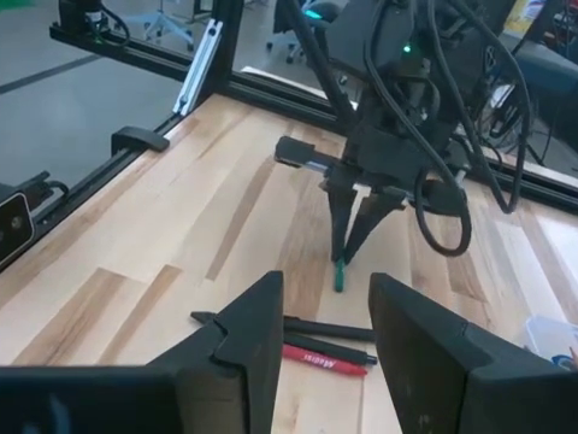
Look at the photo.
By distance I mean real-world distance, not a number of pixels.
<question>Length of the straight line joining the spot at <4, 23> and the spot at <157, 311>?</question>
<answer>144.5 in.</answer>
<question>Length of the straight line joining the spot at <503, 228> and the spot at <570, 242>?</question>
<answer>4.3 in.</answer>
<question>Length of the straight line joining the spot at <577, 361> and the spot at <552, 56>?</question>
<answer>46.9 in.</answer>
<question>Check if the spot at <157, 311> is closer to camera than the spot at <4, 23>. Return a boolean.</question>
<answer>True</answer>
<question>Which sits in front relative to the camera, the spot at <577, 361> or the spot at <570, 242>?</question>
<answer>The spot at <577, 361>.</answer>
